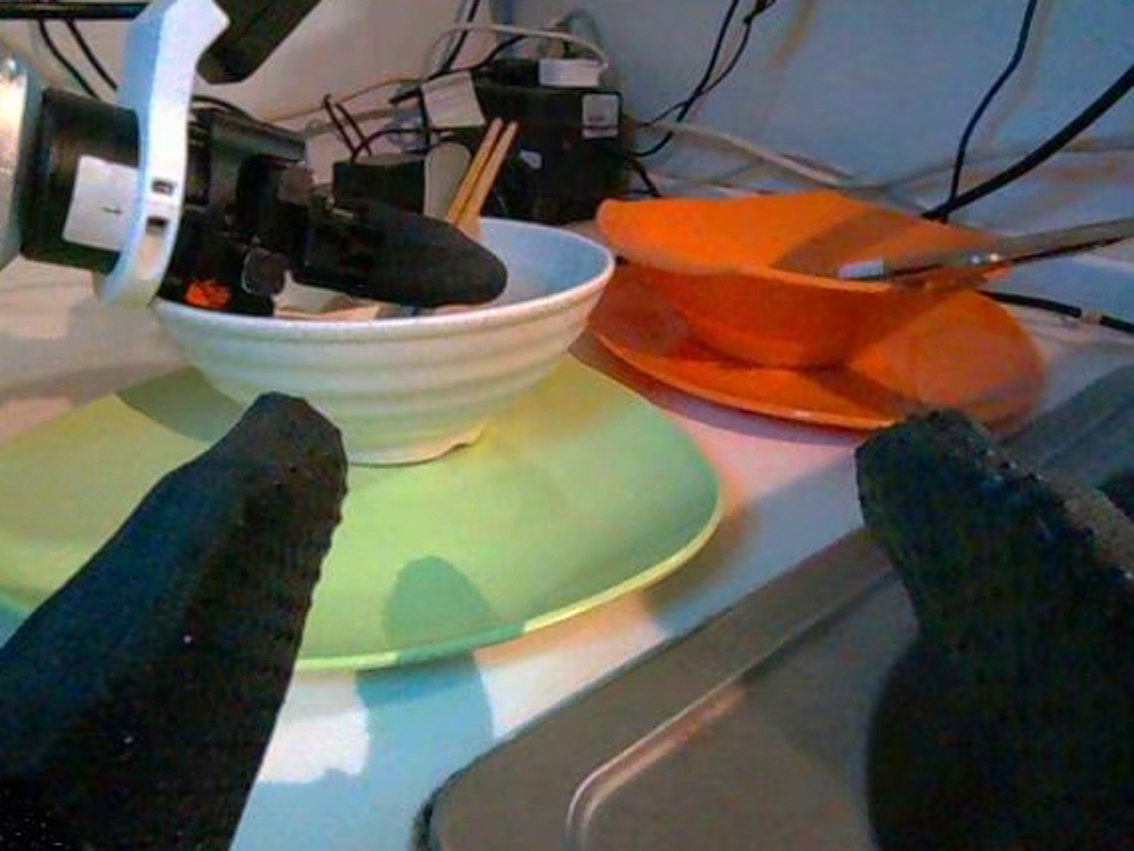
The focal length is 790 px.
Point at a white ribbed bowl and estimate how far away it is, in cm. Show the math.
Location: (411, 389)
Edge pixels: (229, 396), (592, 305)
Apparent size = √((592 - 229)² + (396 - 305)²) = 374 px
Real size ≈ 11.3 cm
Depth = focal length × real size / apparent size = 790 × 11.3 / 374 = 23.9 cm
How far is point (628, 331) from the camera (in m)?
0.395
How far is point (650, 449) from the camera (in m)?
0.279
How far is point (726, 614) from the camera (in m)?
0.212
